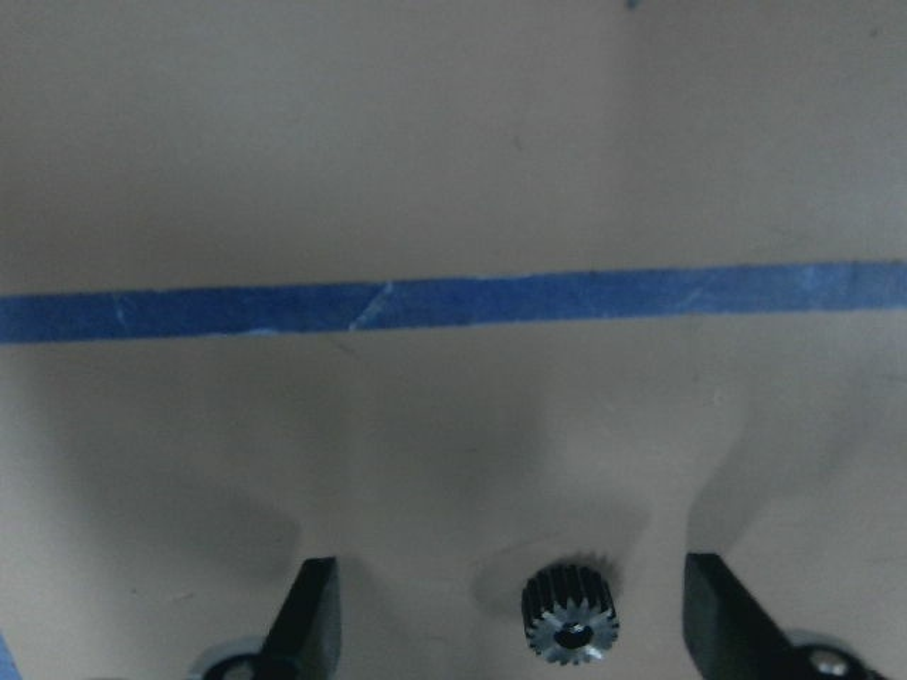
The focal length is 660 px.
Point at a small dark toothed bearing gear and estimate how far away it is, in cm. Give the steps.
Location: (571, 624)
Endpoints: (525, 625), (613, 603)
Apparent size = √((613 − 525)² + (625 − 603)²) = 91 px
Actual size ≈ 2.1 cm
Distance from the camera = focal length × actual size ÷ apparent size = 660 × 2.1 ÷ 91 = 15.2 cm
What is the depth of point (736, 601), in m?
0.125
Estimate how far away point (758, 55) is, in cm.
11.0
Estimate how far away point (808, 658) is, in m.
0.105
